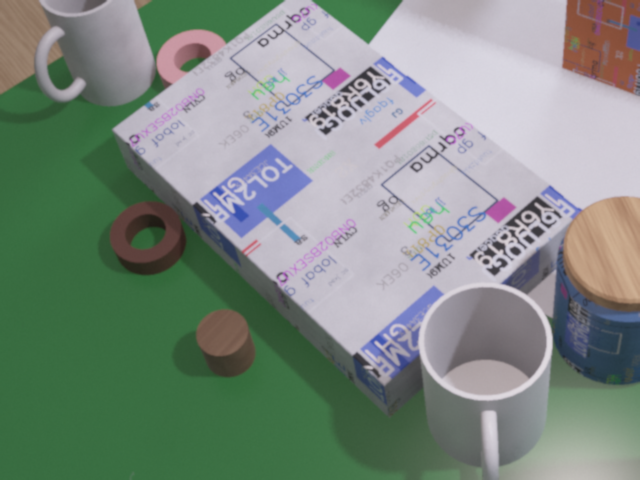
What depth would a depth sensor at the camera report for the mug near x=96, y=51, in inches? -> 40.1 inches
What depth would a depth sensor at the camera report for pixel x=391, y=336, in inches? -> 34.3 inches
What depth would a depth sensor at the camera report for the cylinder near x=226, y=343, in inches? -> 35.6 inches
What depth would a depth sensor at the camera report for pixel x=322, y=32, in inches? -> 40.2 inches
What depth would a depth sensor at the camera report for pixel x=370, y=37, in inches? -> 42.7 inches
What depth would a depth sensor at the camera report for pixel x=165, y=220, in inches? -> 38.8 inches
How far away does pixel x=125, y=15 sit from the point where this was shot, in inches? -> 39.8 inches
